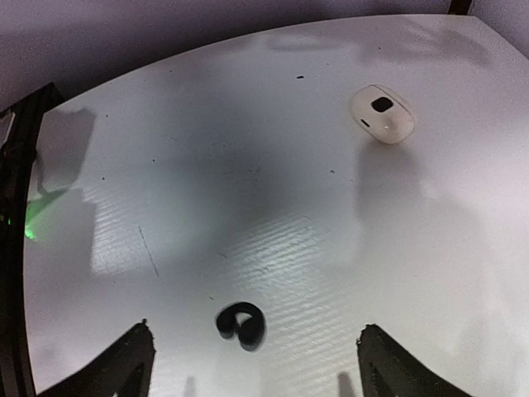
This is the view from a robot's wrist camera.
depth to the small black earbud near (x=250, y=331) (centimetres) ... 14
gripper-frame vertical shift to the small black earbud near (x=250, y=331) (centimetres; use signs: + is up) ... -4
